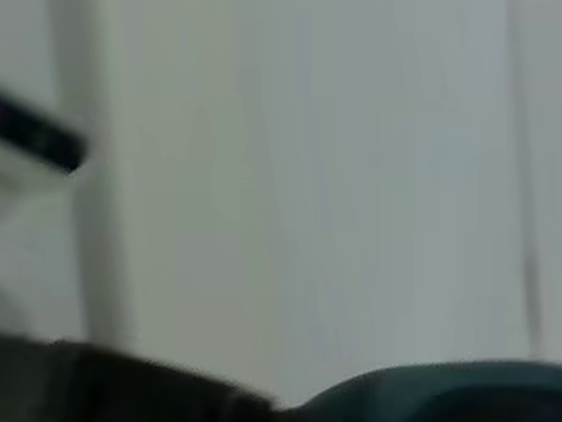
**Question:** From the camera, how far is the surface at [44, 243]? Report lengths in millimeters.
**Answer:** Around 1376 mm

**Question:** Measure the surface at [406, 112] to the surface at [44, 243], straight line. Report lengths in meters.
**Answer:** Around 0.679 m

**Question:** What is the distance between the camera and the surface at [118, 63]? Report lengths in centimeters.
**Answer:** Around 129.4 cm

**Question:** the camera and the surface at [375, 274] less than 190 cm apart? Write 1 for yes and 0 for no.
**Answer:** 1

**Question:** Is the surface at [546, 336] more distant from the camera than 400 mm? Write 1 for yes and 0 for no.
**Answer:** 1

